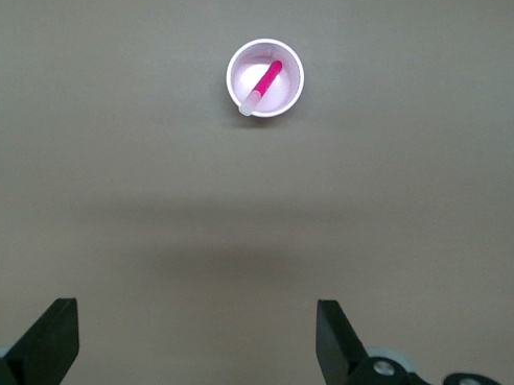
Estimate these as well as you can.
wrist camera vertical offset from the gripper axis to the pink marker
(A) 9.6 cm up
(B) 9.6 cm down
A

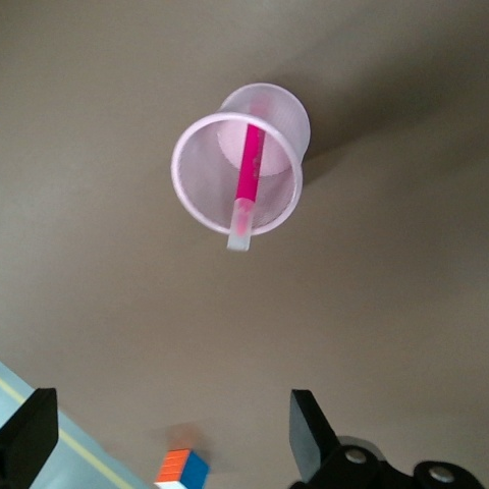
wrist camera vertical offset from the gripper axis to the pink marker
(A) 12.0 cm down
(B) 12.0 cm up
B

